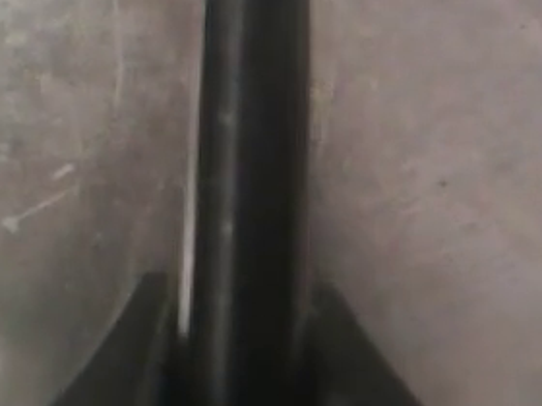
Q1. Length of the straight line joining the surface at <419, 360> and the surface at <438, 234> in centimeters? Round it.
A1. 2

Q2. depth check: the surface at <124, 337> vs the surface at <419, 360>, which is farther
A2. surface at <419, 360>

Q3. Any idea how far the surface at <519, 325> is from the surface at <467, 91> in centimeters? Round it.
A3. 4

